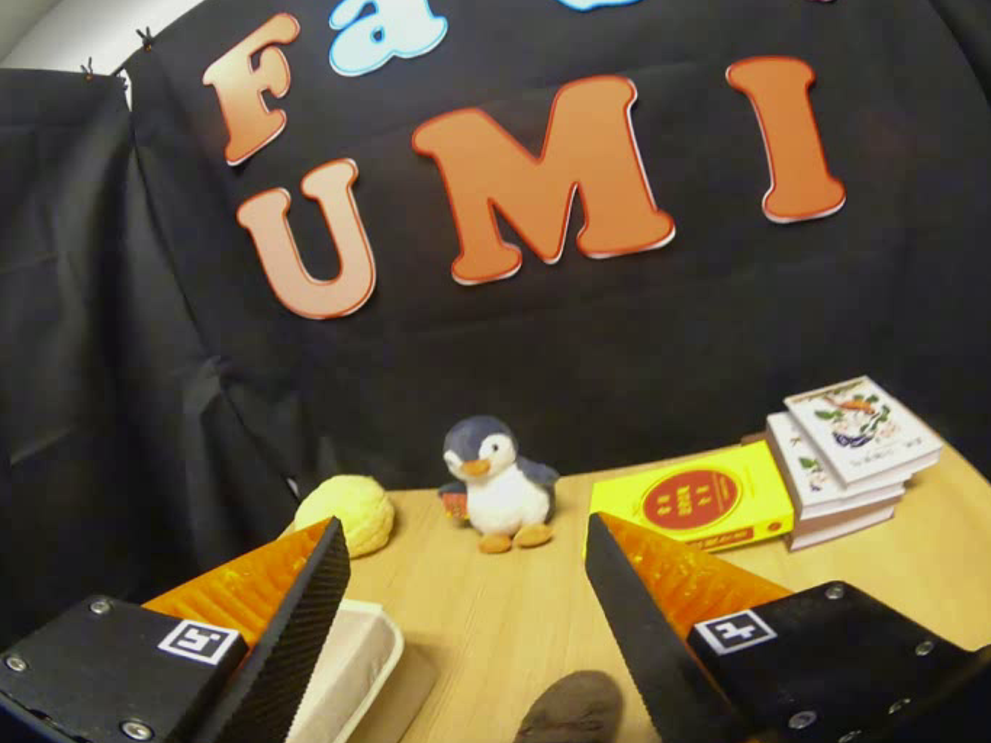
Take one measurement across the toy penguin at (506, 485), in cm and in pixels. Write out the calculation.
True size ≈ 13.8 cm
Edge pixels: (455, 481), (554, 490)
Size in pixels = √((554 - 455)² + (490 - 481)²) = 99 px
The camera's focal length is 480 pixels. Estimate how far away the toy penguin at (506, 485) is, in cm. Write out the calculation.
Depth = focal length × true size / size in pixels = 480 × 13.8 / 99 = 66.9 cm
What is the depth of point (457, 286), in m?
0.797
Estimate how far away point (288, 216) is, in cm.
87.3
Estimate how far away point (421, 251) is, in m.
0.799
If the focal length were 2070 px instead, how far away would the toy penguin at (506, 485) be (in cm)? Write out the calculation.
Depth = focal length × true size / size in pixels = 2070 × 13.8 / 99 = 288.5 cm
